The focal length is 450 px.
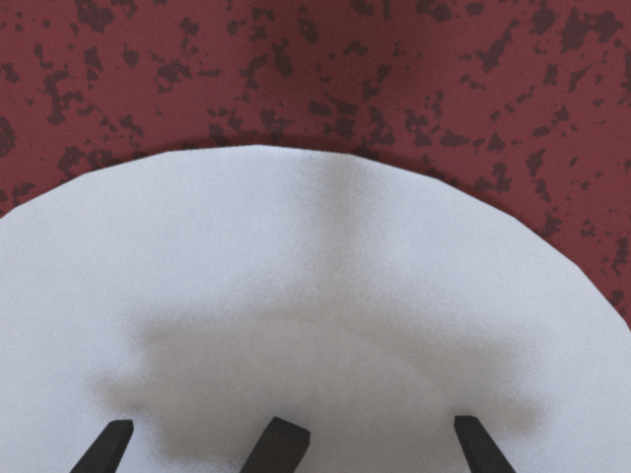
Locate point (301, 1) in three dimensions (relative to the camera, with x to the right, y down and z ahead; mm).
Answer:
(-3, -56, 106)

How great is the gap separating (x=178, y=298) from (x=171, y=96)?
54 mm

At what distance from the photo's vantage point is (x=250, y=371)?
0.447ft

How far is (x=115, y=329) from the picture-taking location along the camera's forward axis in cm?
12.9

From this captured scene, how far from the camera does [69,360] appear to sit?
0.132 metres

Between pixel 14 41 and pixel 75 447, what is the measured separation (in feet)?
0.408

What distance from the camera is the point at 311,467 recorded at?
0.148 meters

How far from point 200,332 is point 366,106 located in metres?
0.080

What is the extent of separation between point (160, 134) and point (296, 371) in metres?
0.078

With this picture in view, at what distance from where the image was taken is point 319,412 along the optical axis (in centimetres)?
14.0

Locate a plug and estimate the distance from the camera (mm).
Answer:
(278, 448), 137 mm

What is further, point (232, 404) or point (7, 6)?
point (232, 404)

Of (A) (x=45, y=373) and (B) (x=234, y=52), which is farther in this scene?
(A) (x=45, y=373)

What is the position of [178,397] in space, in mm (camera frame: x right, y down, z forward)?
(-43, 51, 140)

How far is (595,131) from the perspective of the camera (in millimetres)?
114

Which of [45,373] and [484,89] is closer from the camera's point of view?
[484,89]

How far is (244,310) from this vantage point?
128 mm

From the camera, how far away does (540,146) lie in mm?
116
